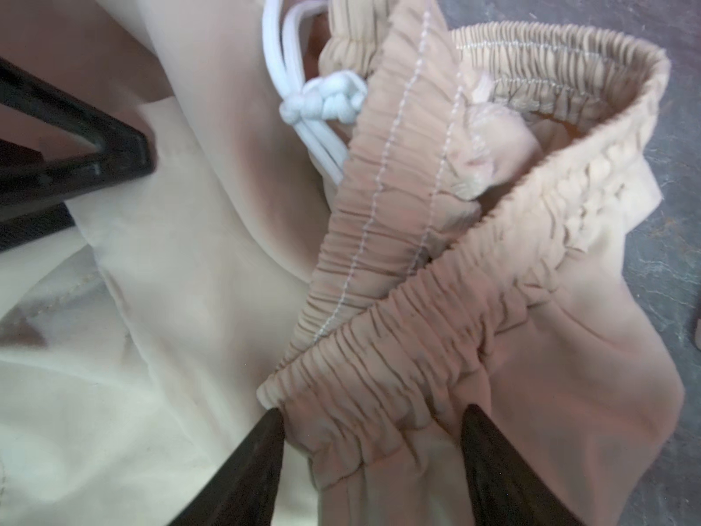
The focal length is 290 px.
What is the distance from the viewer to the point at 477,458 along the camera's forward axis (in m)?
0.080

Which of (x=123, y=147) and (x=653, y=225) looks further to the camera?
(x=653, y=225)

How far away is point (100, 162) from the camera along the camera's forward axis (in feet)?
0.343

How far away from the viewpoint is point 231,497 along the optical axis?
0.065m

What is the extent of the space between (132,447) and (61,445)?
2.4 cm

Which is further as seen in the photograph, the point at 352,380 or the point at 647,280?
the point at 647,280

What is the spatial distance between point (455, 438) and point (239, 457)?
0.065 m

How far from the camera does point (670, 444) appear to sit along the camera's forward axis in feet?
0.646

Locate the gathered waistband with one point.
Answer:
[432,341]

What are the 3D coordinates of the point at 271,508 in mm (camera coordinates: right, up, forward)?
(-22, -65, 87)

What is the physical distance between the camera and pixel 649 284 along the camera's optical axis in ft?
0.673

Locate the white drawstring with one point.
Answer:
[323, 102]

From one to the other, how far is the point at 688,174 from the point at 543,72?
0.714 ft

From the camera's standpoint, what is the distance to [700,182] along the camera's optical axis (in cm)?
22.2

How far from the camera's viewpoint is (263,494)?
8.2cm

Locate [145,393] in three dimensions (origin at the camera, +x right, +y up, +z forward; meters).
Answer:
(-0.084, -0.050, 0.130)

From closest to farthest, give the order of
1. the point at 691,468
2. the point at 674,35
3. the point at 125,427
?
the point at 125,427 < the point at 691,468 < the point at 674,35

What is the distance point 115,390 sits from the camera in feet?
0.425

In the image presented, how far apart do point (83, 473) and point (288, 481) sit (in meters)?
0.082
